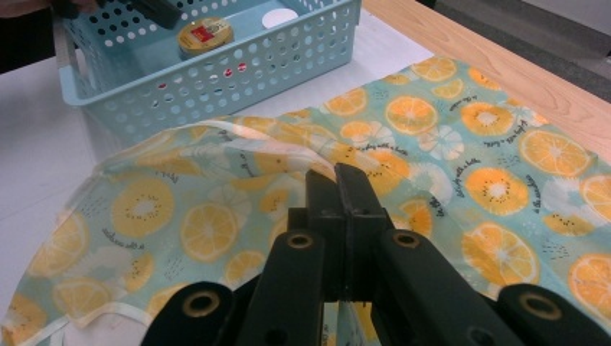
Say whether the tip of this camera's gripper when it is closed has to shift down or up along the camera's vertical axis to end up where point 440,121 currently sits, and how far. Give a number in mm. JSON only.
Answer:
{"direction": "up", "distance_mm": 56}

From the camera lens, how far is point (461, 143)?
0.29 m

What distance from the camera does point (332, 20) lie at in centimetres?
31.3

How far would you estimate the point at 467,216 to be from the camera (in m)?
0.25

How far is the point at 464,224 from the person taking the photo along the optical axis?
0.25 m

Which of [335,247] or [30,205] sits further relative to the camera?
[30,205]

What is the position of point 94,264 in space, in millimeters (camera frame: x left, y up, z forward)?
(155, -68, 229)

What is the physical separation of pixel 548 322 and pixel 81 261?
269 mm

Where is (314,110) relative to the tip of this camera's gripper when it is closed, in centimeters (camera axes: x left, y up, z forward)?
(-0.2, 7.2, 21.8)

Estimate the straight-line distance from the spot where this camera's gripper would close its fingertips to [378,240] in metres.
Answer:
0.04

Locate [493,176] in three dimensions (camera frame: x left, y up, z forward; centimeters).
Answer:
(-16.2, -0.4, 26.8)

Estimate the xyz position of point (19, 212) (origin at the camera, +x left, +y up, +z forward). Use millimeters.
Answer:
(270, -38, 294)

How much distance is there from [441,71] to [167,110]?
0.29 m

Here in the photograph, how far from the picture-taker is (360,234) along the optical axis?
0.08 meters

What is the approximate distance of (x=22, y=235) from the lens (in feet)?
0.92

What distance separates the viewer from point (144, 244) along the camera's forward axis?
0.24 meters

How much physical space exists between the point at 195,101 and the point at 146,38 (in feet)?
0.65

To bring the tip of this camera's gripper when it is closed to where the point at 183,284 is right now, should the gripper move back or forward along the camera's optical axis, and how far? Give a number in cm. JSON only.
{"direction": "forward", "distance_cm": 12.7}

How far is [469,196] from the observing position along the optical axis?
0.851 feet

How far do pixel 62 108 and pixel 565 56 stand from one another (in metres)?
1.68

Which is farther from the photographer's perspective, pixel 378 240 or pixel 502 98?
pixel 502 98

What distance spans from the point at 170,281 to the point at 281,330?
225mm

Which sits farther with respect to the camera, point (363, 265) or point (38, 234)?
point (38, 234)

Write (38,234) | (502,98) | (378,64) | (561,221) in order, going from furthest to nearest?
1. (378,64)
2. (502,98)
3. (38,234)
4. (561,221)

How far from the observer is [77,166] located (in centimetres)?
32.1

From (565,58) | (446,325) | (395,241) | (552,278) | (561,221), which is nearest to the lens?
(446,325)

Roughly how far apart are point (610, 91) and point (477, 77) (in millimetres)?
1265
